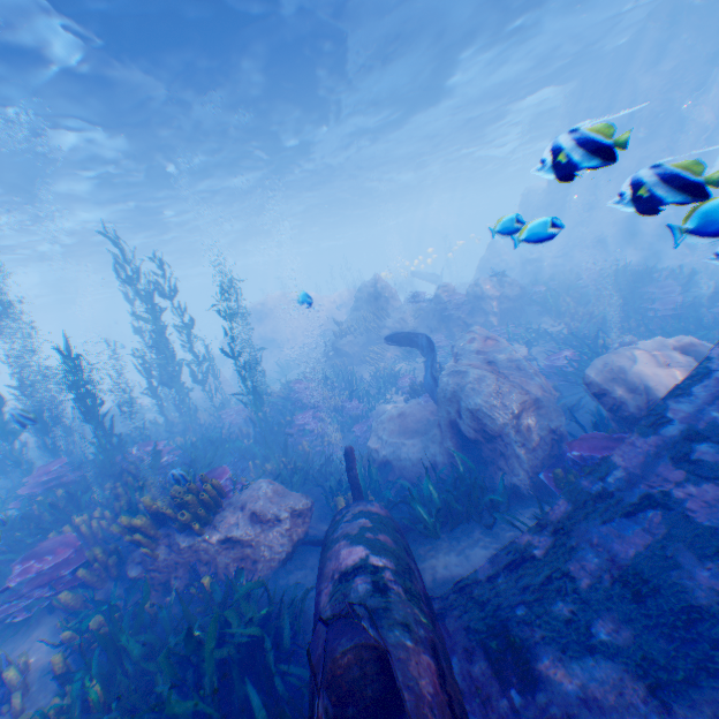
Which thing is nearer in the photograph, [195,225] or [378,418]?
[378,418]

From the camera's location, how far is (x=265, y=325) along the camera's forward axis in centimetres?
2634

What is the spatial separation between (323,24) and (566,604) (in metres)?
15.9

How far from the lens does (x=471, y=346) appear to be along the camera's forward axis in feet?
36.0

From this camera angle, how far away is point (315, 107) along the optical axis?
16.9m

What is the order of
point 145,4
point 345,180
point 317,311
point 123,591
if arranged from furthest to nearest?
point 345,180 > point 317,311 > point 145,4 > point 123,591

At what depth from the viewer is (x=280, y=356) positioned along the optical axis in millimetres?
24870

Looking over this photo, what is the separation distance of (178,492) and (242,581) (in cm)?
204

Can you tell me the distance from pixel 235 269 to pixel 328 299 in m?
42.2

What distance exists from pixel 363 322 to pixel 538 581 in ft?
48.4

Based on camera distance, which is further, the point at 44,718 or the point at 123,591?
the point at 123,591

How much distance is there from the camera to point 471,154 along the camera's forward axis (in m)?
31.9

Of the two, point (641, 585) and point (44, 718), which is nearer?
point (641, 585)

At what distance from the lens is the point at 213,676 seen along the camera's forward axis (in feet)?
13.3

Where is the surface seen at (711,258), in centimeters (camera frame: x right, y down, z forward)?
(358, -102, 376)

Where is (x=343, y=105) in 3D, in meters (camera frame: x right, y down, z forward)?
(-0.75, -12.03, 17.40)

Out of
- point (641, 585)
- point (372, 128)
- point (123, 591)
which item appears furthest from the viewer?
point (372, 128)

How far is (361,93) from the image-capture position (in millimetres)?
16775

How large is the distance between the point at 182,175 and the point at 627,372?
22533 millimetres

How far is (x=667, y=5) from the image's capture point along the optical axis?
15.7m

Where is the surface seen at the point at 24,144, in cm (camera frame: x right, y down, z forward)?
(-1264, -810, 1382)

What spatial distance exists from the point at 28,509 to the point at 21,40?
11.9 m

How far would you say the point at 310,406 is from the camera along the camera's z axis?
44.3 feet
